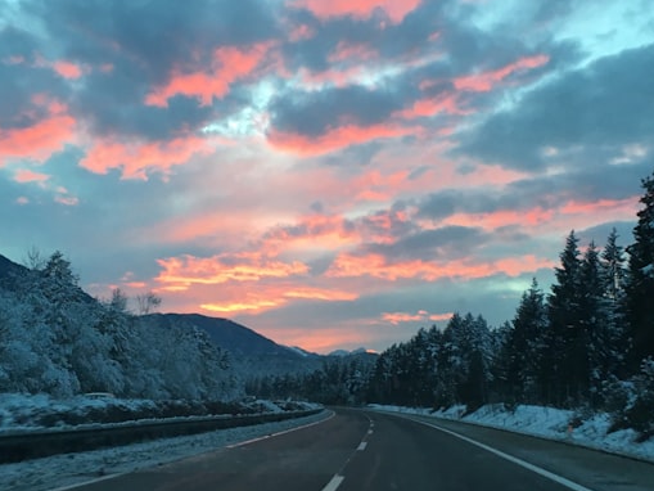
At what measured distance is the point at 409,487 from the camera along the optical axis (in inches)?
540

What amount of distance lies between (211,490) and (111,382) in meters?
59.6

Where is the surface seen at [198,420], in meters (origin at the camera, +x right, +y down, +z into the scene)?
(-5.07, 6.92, 32.82)

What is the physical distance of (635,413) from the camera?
26.8 meters

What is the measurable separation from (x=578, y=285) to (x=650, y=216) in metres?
16.3

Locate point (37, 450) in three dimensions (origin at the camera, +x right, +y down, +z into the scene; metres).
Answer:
(-6.39, 4.53, 18.36)

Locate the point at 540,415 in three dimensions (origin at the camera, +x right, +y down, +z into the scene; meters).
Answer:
(13.98, 11.17, 54.64)

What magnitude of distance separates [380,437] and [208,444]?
7.61 m

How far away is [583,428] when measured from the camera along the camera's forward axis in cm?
3498

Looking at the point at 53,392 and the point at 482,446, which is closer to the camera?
the point at 482,446

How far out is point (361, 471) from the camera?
16.8m

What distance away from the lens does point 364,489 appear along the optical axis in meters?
13.5

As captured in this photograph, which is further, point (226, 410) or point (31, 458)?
point (226, 410)

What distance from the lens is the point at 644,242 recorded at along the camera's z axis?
58153 mm

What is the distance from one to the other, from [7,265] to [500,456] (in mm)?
56790

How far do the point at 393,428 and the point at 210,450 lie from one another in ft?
64.1

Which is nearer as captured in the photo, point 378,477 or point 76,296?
point 378,477

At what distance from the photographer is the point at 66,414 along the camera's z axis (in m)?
23.2

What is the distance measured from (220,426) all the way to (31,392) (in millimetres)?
17363

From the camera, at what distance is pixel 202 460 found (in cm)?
1883

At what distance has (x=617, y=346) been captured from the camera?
74973 mm

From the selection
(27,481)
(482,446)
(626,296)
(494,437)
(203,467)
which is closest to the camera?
(27,481)

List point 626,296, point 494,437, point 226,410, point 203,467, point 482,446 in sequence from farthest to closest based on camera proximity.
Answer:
1. point 626,296
2. point 226,410
3. point 494,437
4. point 482,446
5. point 203,467
